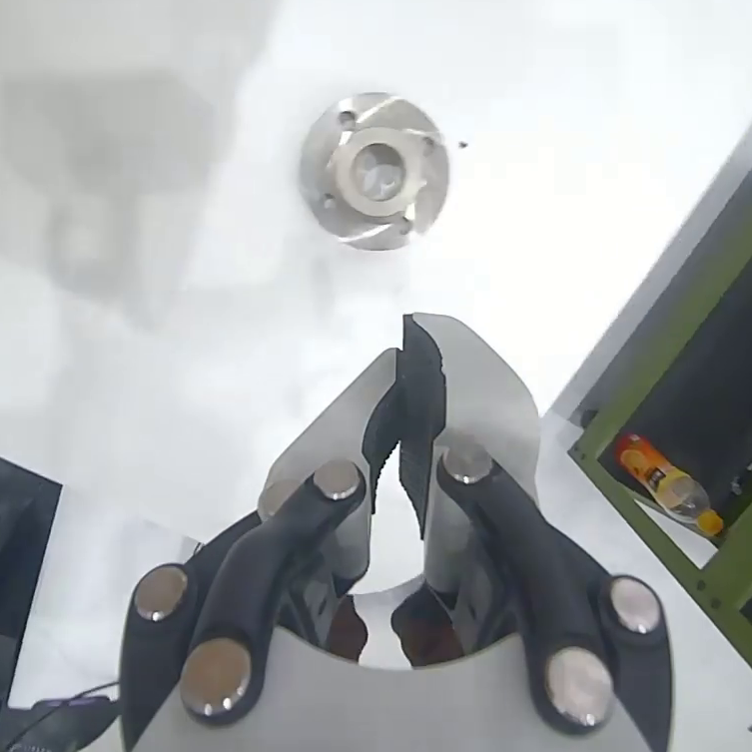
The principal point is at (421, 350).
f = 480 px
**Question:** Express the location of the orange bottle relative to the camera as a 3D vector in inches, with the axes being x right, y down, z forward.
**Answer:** (16.1, 8.4, 28.8)

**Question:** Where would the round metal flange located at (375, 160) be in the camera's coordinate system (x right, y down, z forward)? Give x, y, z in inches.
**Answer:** (-0.5, -2.7, 6.6)

